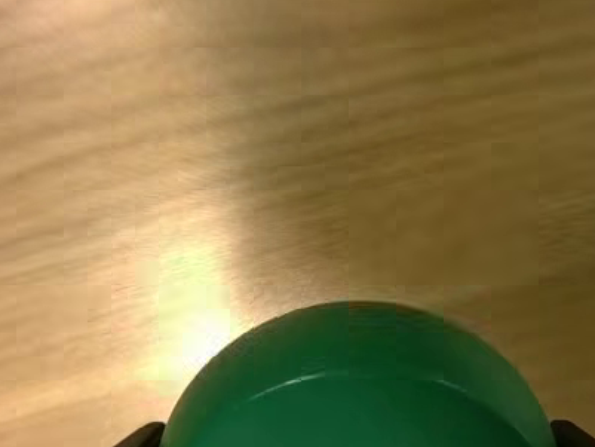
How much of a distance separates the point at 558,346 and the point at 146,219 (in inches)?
4.58

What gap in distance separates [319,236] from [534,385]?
0.245ft

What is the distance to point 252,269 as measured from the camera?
15.3 cm

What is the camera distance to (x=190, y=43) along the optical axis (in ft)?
0.467

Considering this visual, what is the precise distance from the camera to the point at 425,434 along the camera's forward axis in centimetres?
6.8

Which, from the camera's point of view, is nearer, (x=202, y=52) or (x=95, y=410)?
(x=202, y=52)

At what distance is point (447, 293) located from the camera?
0.499 ft

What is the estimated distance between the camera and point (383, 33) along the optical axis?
0.458ft

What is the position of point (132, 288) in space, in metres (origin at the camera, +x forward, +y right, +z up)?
(0.156, -0.043, -0.017)

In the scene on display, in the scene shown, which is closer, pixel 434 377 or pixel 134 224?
pixel 434 377

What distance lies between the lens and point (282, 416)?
69mm

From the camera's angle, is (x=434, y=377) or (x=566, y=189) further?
(x=566, y=189)

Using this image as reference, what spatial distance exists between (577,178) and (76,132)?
12.6cm

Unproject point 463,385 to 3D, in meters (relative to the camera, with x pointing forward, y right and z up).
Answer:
(0.068, 0.020, -0.020)

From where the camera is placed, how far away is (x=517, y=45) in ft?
0.454

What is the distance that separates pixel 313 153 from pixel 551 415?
10.1cm

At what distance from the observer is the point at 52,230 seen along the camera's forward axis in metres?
0.154
